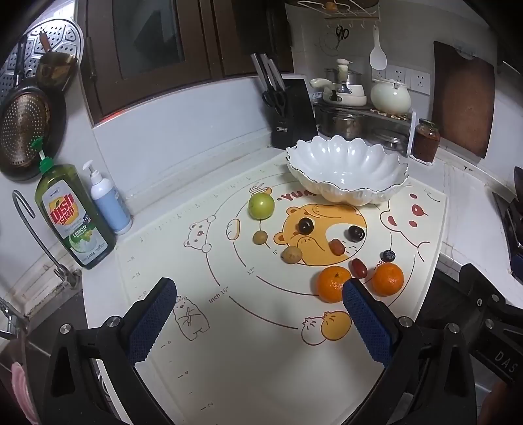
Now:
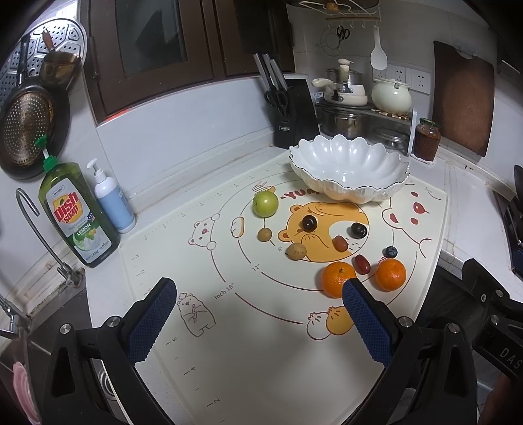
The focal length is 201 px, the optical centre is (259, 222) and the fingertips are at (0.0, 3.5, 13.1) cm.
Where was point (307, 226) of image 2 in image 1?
[303, 229]
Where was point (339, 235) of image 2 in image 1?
[336, 239]
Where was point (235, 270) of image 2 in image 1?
[230, 274]
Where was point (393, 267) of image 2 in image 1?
[390, 272]
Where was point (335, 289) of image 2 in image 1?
[330, 293]
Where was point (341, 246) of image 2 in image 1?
[338, 250]
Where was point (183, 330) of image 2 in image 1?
[177, 334]
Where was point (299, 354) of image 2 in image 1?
[297, 357]
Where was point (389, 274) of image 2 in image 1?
[386, 279]
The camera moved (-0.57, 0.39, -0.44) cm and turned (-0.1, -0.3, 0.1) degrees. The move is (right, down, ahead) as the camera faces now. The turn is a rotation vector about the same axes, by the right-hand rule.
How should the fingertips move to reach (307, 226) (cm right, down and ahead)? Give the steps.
In image 1: (303, 229)
Lens distortion: small
Corrected for the turn = (303, 229) rotated by (0.1, 0.3, -0.1) degrees = (304, 229)
Parallax in x = 304 − 307 = -3 px, too small to triangulate
Depth by eye ≈ 33.0 cm
Right of the camera ≈ 8.1 cm
Down from the camera ≈ 0.7 cm
Offset = (right, down, depth) − fingertips = (8.1, 0.7, 33.0) − (0.0, 3.5, 13.1) = (8.1, -2.8, 19.9) cm
Between the fingers? no
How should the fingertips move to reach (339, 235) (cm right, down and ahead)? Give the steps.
In image 1: (336, 239)
Lens distortion: small
Corrected for the turn = (336, 239) rotated by (0.1, 0.3, -0.1) degrees = (337, 239)
Parallax in y = 239 − 235 = 4 px, too small to triangulate
Depth by eye ≈ 30.6 cm
Right of the camera ≈ 13.0 cm
Down from the camera ≈ 2.2 cm
Offset = (right, down, depth) − fingertips = (13.0, 2.2, 30.6) − (0.0, 3.5, 13.1) = (13.0, -1.3, 17.5) cm
Between the fingers? no
